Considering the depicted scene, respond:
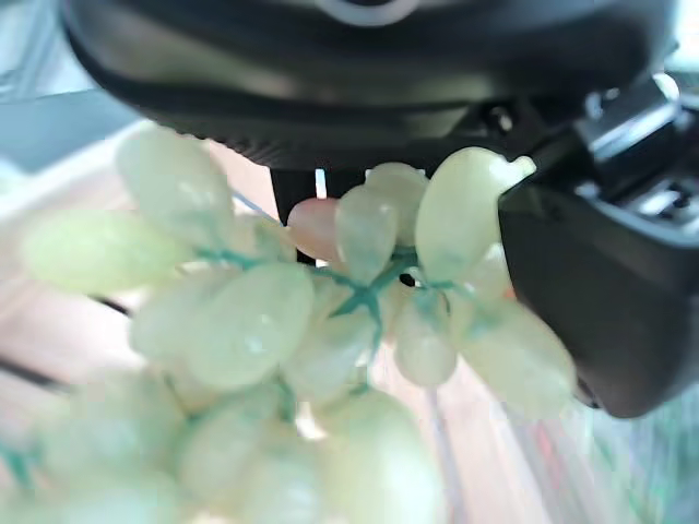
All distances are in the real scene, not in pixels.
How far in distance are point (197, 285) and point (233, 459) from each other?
0.038m

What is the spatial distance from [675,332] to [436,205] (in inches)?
1.89

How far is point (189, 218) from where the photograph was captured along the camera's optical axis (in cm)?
7.0

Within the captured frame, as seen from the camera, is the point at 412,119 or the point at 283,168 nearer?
the point at 412,119

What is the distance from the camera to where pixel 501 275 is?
8.4cm

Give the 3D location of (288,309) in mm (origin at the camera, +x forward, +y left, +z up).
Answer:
(73, 17, -8)

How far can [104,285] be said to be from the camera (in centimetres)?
7.0

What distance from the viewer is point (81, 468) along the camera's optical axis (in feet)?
0.360

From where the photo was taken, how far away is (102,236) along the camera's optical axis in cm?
6.7

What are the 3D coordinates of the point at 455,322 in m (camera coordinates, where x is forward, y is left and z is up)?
(0.081, -0.022, -0.012)

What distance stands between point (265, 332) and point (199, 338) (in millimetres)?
14

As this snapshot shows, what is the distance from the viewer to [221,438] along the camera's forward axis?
70 millimetres

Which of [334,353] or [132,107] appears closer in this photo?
[132,107]

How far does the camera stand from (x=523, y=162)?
0.219 feet

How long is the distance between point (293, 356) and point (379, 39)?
64mm

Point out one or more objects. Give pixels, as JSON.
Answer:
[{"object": "grapes", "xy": [274, 329]}]

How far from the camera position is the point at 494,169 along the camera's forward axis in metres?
0.066

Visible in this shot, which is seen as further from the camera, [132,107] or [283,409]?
[283,409]
